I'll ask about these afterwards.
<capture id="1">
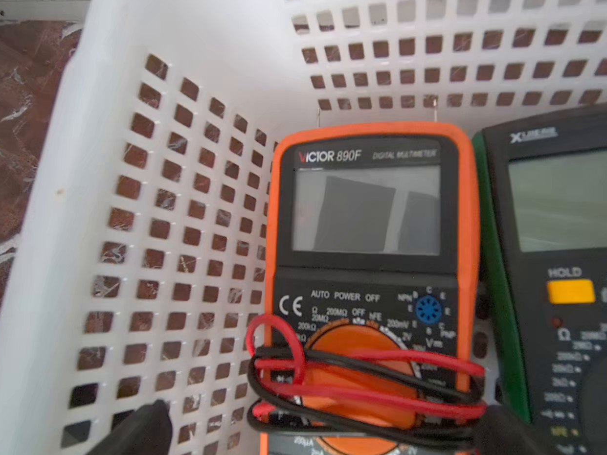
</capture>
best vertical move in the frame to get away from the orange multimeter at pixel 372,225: down
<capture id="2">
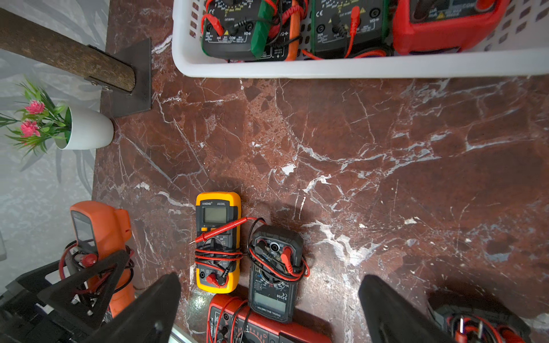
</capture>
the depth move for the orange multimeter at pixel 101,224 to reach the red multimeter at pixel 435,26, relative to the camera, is closer
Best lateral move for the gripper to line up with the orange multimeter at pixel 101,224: left.
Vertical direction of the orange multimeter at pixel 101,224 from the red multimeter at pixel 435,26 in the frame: down
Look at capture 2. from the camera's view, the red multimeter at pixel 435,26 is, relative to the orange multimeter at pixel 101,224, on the right.
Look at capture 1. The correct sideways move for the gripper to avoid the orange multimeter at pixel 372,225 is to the left.
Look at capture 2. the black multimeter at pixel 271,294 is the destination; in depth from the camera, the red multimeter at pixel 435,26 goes farther
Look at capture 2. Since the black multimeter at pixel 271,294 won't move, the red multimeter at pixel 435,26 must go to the left in the image to meet it.
